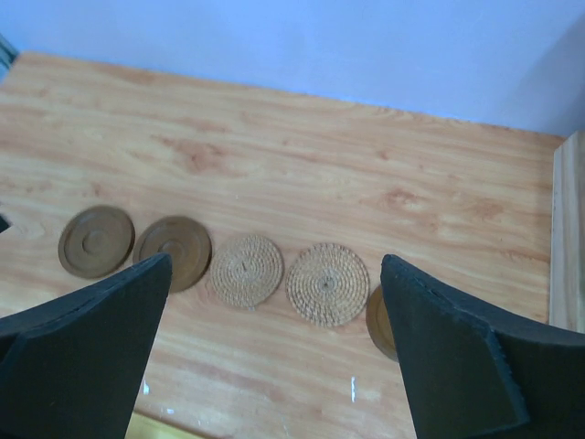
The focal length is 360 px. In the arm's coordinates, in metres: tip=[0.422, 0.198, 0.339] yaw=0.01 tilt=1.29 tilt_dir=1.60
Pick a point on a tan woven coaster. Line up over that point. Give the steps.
Tan woven coaster: at (327, 279)
Going straight down, the gripper lands at: (304, 337)
Offset right in the picture ≈ 0.031 m
Offset up in the picture ≈ 0.072 m
Picture right, in the arm's axes = (cos(yaw), sin(yaw)) = (cos(0.01), sin(0.01)) = (1.000, 0.010)
Picture up, in the arm's axes = (-sin(yaw), cos(yaw)) = (-0.010, 1.000)
Move = offset right * picture right + offset up * picture up = 0.031 * (1.000, 0.010) + 0.072 * (-0.010, 1.000) = (0.030, 0.072) m
Target = tip + move = (0.422, 0.198) + (0.030, 0.072) = (0.452, 0.270) m
Distance to move = sqrt(0.030^2 + 0.072^2) = 0.078 m
Lined up before moving (within 0.02 m)? 0.078 >= 0.02, so no
